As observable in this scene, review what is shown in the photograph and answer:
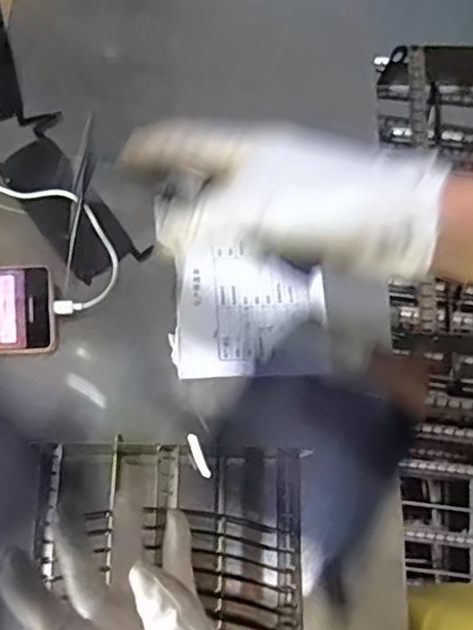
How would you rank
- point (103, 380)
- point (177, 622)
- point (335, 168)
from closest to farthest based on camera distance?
point (177, 622) → point (335, 168) → point (103, 380)

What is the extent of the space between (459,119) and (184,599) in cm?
80.0

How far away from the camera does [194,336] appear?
544mm

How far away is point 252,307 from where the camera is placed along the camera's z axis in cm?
55.2

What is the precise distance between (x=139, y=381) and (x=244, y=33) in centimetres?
38.3

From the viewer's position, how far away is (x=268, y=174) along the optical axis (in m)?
0.302

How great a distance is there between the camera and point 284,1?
2.369ft

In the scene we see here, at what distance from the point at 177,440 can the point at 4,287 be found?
0.946 ft

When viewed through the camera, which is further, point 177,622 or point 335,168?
point 335,168

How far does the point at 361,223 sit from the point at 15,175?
394mm

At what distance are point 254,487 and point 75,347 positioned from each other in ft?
0.944

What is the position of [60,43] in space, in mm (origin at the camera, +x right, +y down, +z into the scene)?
(-182, -269, 657)

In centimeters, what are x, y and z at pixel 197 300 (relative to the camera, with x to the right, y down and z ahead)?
(-3.7, -1.0, 55.1)

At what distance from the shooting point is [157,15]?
2.229ft

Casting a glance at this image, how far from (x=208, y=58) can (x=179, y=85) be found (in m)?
0.040

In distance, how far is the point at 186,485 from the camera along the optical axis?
1.596 feet

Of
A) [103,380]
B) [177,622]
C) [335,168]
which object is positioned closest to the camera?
[177,622]

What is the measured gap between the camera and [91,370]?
0.698 metres

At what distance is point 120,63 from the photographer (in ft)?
2.180

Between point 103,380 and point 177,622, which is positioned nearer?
point 177,622

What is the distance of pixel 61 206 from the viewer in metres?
0.586

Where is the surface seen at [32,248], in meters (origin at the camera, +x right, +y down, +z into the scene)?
(-0.196, -0.062, 0.590)
